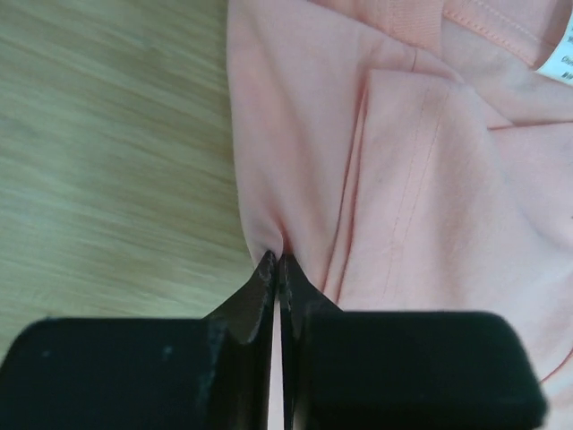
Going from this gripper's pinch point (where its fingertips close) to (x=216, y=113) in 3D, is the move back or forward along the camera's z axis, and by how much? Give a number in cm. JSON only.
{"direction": "back", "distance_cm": 2.0}

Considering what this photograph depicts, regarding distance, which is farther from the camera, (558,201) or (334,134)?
(558,201)

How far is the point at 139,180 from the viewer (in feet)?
0.433

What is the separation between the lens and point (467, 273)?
17.0 cm

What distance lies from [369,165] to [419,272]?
0.198ft

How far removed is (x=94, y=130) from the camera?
123 mm

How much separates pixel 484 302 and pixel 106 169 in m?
0.185

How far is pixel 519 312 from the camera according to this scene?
0.186m

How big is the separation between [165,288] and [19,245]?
56 millimetres

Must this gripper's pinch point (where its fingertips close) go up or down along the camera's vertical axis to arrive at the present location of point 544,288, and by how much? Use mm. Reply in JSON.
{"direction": "down", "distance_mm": 20}

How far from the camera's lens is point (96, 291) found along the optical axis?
0.144 metres

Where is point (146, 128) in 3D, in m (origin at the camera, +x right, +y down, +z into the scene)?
(-0.051, -0.032, 0.126)

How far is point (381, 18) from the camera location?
0.128 metres

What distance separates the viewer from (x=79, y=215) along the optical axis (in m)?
0.132

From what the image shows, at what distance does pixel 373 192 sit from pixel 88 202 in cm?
11.4

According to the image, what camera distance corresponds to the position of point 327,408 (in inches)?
1.19

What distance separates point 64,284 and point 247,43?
0.118m

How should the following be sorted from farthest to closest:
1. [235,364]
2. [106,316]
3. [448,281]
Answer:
[448,281], [106,316], [235,364]

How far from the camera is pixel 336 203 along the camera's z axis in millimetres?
151

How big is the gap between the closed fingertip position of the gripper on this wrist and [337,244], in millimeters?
27

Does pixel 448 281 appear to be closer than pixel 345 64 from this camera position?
No

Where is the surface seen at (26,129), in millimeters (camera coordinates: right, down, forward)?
(-90, -30, 119)

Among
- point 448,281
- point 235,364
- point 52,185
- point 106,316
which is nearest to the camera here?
point 235,364

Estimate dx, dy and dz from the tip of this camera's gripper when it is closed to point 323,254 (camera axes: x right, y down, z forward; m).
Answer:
(0.020, -0.001, 0.009)

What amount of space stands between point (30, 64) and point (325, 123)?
0.102 m

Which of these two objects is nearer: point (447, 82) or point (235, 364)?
point (235, 364)

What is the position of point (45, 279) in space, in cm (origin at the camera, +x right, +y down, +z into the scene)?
(-9.6, 2.5, 13.9)
